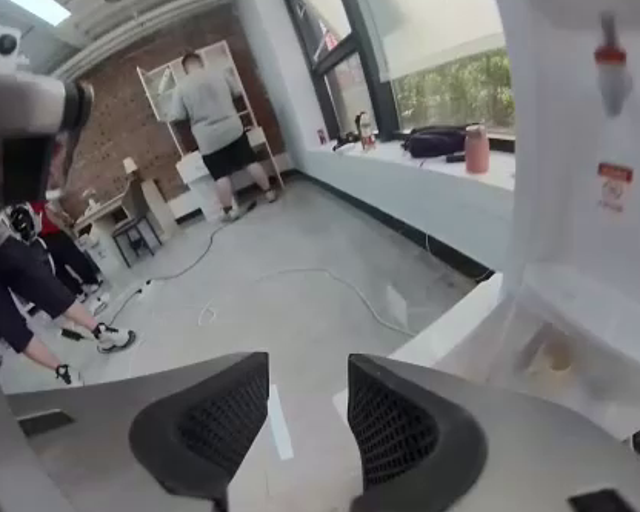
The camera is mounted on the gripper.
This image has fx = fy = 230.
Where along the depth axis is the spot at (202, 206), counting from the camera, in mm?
The depth is 2409mm.
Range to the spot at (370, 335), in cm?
75.4cm, roughly.
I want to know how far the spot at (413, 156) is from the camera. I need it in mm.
913mm or so.
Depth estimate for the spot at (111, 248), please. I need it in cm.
Approximately 236.6cm.
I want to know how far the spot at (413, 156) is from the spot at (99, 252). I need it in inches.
Estimated: 140.8in.
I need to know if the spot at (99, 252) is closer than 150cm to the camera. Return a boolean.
false
